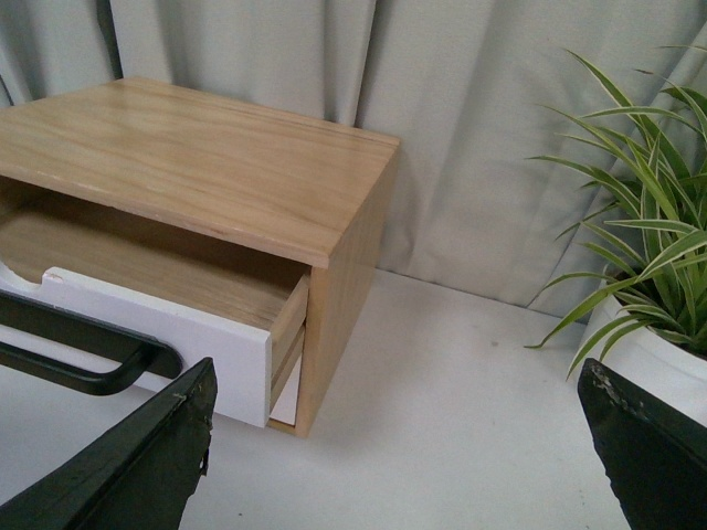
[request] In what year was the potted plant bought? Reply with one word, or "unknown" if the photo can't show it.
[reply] Unknown
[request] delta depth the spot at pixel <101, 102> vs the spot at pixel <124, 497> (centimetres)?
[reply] 39.5
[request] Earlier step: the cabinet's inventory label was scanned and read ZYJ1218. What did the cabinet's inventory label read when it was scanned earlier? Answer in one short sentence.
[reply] The inventory label read ZYJ1218.
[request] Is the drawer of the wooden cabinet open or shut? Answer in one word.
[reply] Open
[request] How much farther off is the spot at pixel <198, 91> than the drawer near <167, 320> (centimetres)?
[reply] 29.0
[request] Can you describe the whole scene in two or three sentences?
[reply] A light wooden cabinet with a white-fronted drawer and a black handle stands on a white surface, with a pale curtain behind it. On the right is a green, striped-leaf plant in a white pot. Two dark gripper fingers reach in from the bottom corners.
